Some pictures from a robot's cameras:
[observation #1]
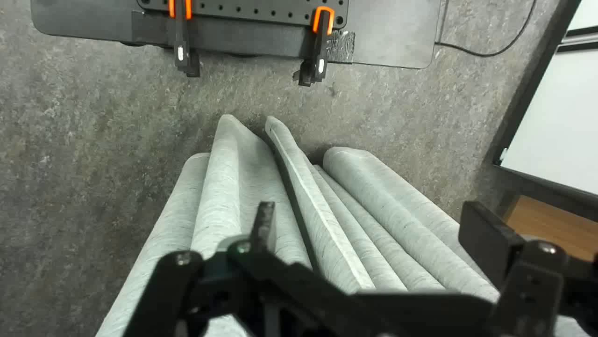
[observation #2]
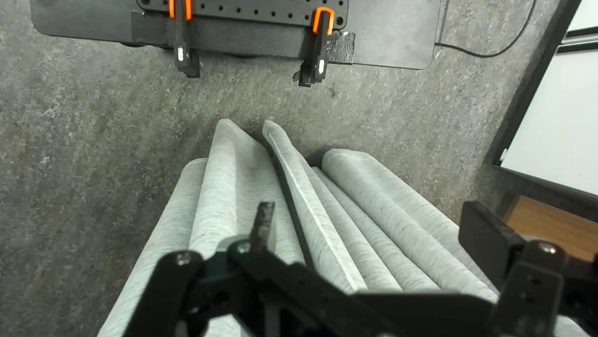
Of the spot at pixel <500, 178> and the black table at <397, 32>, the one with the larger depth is the spot at pixel <500, 178>.
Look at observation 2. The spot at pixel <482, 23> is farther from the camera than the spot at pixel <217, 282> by 1.2m.
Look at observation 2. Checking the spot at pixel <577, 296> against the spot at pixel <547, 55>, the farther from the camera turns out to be the spot at pixel <547, 55>.
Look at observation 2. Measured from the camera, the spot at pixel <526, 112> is 1.4m away.
